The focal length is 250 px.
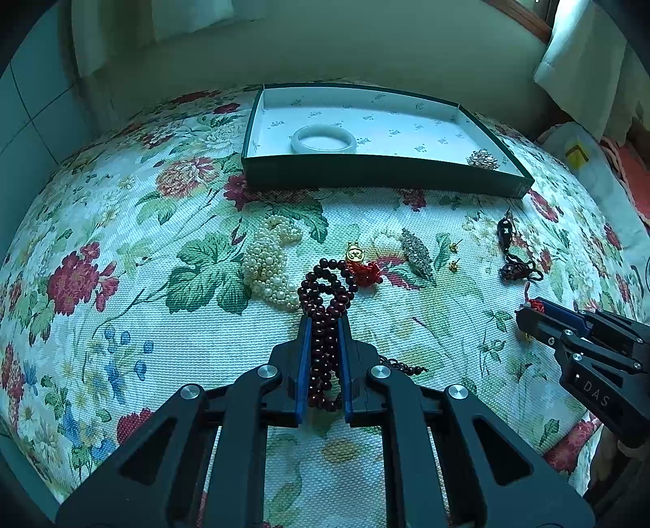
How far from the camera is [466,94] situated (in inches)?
19.70

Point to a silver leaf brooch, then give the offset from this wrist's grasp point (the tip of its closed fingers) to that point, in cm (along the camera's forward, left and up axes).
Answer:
[415, 252], offset (4.1, -6.5, 4.2)

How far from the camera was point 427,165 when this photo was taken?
19.7 centimetres

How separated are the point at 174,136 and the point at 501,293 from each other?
410 mm

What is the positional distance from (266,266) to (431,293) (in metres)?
0.112

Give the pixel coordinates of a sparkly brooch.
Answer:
(483, 159)

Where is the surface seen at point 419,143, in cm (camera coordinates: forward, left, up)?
(27.6, -12.1, 15.0)

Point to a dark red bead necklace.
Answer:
[326,292]

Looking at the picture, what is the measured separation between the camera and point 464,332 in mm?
147

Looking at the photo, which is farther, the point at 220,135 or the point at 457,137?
the point at 457,137

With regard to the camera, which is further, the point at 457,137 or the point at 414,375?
the point at 457,137

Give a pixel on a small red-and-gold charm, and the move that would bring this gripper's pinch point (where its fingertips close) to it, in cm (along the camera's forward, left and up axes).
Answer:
(362, 266), offset (2.4, -2.3, 3.2)

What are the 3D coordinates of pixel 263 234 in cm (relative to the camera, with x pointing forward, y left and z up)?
(15.7, 3.9, 1.8)

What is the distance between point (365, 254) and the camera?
177mm

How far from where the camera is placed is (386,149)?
258 mm

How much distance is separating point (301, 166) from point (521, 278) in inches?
8.46

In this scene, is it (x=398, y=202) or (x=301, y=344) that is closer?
(x=301, y=344)

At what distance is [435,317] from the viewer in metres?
0.153

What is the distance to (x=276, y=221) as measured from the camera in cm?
17.7

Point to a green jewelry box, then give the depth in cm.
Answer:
[382,174], 20.4 cm

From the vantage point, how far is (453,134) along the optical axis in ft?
1.032

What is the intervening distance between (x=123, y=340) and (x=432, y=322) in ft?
0.688

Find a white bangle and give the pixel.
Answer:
(323,138)
